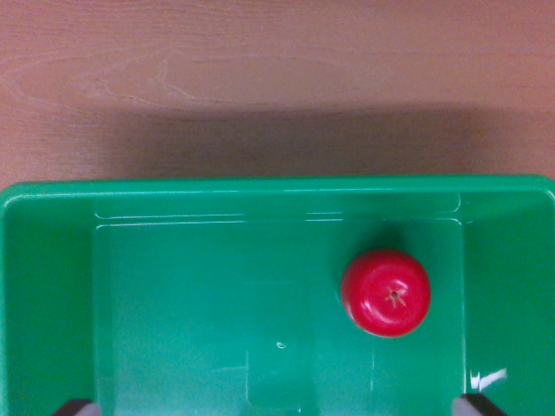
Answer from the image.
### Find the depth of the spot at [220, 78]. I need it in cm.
50.4cm

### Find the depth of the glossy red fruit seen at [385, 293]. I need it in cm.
43.6cm

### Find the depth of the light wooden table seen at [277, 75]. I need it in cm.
50.5cm

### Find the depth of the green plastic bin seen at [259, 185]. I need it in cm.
37.6cm

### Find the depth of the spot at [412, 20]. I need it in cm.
50.7cm

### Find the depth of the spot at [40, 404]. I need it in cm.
40.1cm

